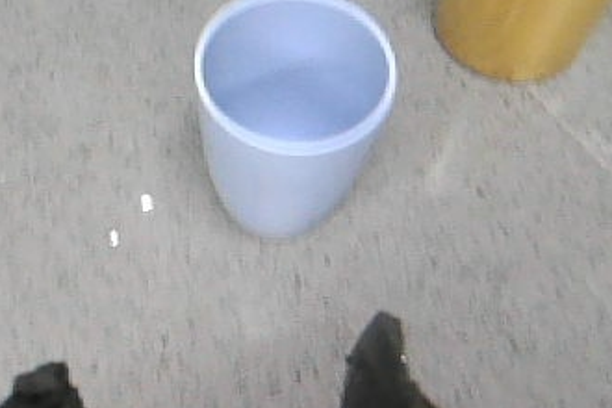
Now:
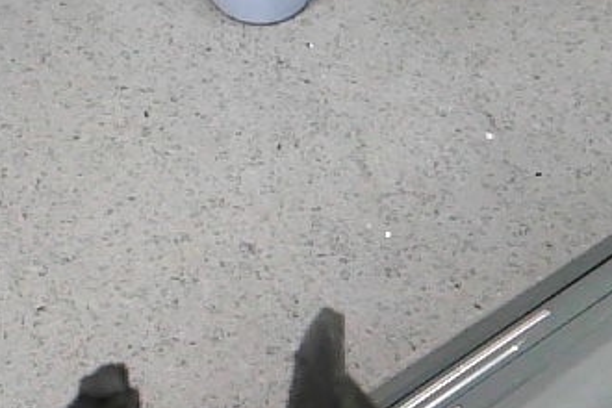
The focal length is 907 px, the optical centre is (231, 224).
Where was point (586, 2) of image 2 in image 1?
[610, 209]
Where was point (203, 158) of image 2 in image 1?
[222, 395]
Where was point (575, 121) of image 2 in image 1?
[601, 347]
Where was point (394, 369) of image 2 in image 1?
out of view
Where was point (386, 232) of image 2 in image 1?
out of view
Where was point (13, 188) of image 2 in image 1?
out of view
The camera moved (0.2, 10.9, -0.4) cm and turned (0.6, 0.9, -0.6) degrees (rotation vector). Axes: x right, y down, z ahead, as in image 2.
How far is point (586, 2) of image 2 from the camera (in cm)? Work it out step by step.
Same point in image 1: (610, 209)
Lens distortion: small
Without the rotation = (610, 209) rotated by (-0.6, -0.9, 0.6) degrees = (593, 222)
Shift in y = 222 - 2 = 220 px
Pixels from centre = 222 - 224 = -2 px
Depth = (focal length × move down - pixels from centre × move ahead) / shift = (907 × 10.9 - (-2) × (-0.4)) / 220 = (9886.3 - 0.8) / 220 = 9885.5 / 220 = 44.9 cm
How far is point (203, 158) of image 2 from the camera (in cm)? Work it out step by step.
Same point in image 1: (222, 395)
Lens distortion: small
Without the rotation = (222, 395) rotated by (-0.6, -0.9, 0.6) degrees = (206, 405)
Shift in y = 405 - 158 = 247 px
Pixels from centre = 405 - 224 = 181 px
Depth = (focal length × move down - pixels from centre × move ahead) / shift = (907 × 10.9 - 181 × (-0.4)) / 247 = (9886.3 - (-72.4)) / 247 = 9958.7 / 247 = 40.3 cm
